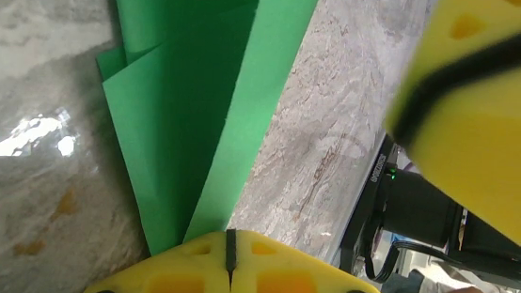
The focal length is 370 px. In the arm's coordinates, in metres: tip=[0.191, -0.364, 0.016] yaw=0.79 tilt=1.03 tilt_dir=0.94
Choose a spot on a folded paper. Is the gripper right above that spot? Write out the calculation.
Folded paper: pixel (192, 75)
Going straight down, the gripper lands at: (201, 241)
Offset right in the picture ≈ -0.015 m
Offset up in the picture ≈ 0.047 m
Picture right, in the arm's axes = (cos(yaw), sin(yaw)) = (cos(0.79), sin(0.79)) = (0.704, 0.710)
Picture up, in the arm's axes = (-sin(yaw), cos(yaw)) = (-0.710, 0.704)
Move = offset right × picture right + offset up × picture up = -0.015 × (0.704, 0.710) + 0.047 × (-0.710, 0.704) = (-0.044, 0.022) m
Target = tip + move = (0.191, -0.364) + (-0.044, 0.022) = (0.147, -0.342) m
Distance to move = √((-0.044)² + 0.022²) = 0.049 m
Lined up (within 0.02 m)? 0.049 ≥ 0.02, so no
